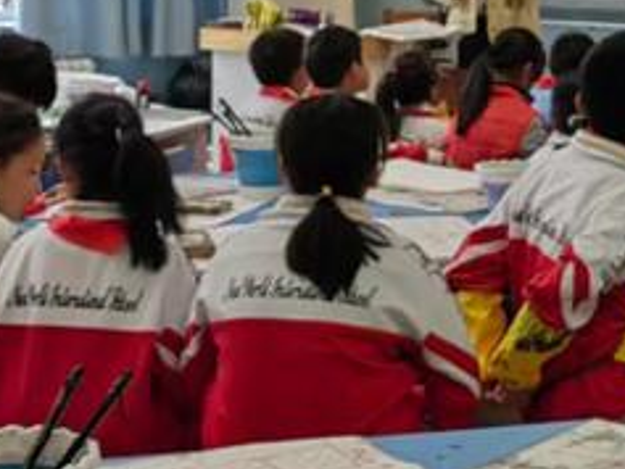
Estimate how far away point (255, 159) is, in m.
3.917
